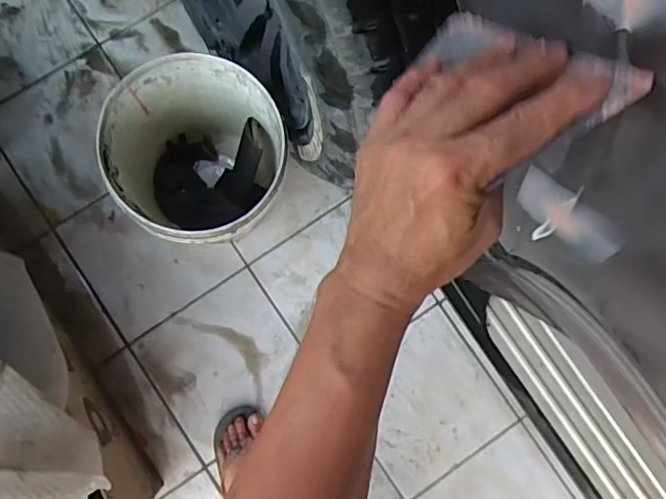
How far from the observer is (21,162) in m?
1.221

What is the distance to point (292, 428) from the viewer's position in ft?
0.965

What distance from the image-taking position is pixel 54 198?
119.7cm

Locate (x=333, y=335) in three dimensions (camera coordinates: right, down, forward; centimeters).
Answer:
(0.0, 4.8, 29.6)

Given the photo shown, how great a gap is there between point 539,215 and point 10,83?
4.344ft

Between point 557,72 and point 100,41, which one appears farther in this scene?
point 100,41

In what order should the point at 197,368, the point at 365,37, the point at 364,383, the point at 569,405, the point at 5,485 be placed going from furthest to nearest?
the point at 197,368 → the point at 569,405 → the point at 5,485 → the point at 365,37 → the point at 364,383

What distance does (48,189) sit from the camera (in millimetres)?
1204

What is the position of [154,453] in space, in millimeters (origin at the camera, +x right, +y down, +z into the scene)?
(-381, 436, 1101)

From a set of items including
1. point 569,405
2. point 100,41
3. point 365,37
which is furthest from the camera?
point 100,41

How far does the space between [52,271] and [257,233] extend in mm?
464

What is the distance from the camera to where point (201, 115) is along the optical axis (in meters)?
1.149

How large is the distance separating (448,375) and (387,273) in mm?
982

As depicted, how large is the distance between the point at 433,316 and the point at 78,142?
0.945 meters

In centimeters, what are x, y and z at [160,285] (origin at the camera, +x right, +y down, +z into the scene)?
(-39.4, 8.2, 118.2)

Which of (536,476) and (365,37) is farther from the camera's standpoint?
(536,476)

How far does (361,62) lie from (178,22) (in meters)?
0.929

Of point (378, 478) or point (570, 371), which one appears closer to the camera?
point (570, 371)

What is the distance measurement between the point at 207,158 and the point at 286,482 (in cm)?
102.4

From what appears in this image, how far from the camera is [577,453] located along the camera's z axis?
2.760ft

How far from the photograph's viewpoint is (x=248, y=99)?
0.991 m

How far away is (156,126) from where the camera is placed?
1.087 meters

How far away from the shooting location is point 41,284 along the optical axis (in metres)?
1.102
